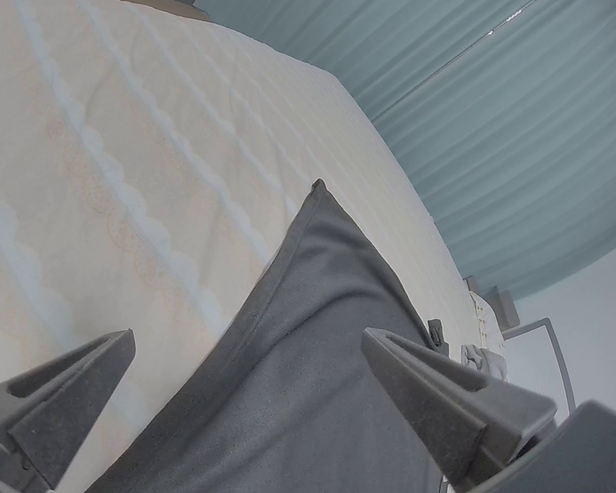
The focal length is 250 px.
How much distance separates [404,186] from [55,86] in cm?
110.4

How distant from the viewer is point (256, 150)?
273mm

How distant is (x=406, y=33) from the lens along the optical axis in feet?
3.628

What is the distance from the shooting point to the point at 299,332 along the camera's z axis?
211 millimetres

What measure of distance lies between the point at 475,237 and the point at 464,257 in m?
0.165

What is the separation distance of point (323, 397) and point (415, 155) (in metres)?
1.552

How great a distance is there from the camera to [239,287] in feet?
0.607

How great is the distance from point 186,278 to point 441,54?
5.512ft

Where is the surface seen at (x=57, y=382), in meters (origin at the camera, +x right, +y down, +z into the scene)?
(-0.064, 0.041, 0.041)

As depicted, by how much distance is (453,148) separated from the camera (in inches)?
53.18

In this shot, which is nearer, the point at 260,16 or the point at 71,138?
the point at 71,138

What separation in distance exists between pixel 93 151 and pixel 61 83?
75mm

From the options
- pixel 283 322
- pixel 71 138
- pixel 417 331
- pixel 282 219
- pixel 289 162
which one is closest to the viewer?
pixel 71 138

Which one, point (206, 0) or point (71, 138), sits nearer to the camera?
point (71, 138)

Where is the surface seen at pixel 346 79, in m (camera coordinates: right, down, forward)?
(0.283, -1.012, 1.349)

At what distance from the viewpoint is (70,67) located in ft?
0.359

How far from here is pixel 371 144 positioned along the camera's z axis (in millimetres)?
869

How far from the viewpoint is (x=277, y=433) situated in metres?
0.158

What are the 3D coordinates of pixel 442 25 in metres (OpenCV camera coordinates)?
(0.839, -1.177, 1.017)

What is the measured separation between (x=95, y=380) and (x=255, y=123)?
0.320 meters

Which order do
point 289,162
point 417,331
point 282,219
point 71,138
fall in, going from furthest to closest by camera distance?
point 417,331, point 289,162, point 282,219, point 71,138

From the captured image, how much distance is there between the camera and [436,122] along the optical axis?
131.0cm

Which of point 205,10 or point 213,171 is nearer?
point 213,171
